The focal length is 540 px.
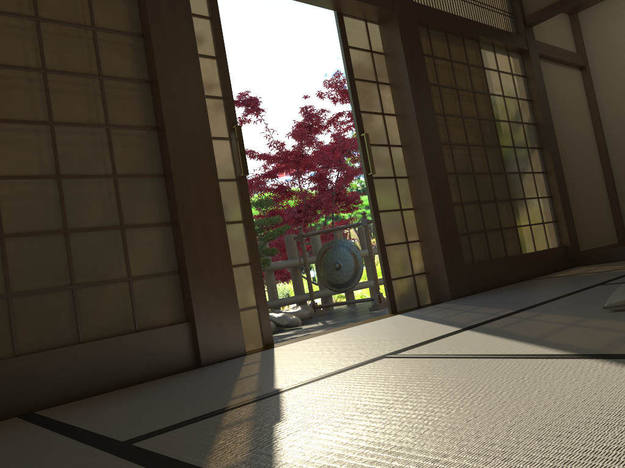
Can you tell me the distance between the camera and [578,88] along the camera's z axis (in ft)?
20.5

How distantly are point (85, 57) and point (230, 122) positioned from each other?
2.86 ft

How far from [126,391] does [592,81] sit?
6.29 m

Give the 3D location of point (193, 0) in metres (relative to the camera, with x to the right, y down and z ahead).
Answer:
(-0.71, -1.38, 3.20)

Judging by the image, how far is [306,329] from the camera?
481 centimetres

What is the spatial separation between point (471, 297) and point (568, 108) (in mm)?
3269

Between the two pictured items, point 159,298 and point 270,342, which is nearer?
point 159,298

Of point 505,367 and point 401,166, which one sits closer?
point 505,367

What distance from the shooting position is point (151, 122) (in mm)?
2772

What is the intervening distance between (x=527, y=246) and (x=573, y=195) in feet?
3.91

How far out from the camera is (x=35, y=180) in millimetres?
2372

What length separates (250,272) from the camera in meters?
3.13

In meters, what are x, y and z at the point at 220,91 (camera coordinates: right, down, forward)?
(-0.55, -0.85, 3.21)

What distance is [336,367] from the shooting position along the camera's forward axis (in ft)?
6.33

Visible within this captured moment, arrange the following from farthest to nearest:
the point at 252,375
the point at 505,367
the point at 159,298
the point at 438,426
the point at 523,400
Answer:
the point at 159,298
the point at 252,375
the point at 505,367
the point at 523,400
the point at 438,426

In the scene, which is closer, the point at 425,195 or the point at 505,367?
the point at 505,367

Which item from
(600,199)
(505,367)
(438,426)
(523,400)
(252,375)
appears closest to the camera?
(438,426)

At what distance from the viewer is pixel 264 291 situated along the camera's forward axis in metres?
3.15

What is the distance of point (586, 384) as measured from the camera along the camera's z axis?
3.87 ft

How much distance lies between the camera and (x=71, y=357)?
2297 mm

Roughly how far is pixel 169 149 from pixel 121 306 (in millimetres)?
802

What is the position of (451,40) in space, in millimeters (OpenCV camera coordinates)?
(1213, -1693, 4730)

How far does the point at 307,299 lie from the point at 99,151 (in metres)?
4.24
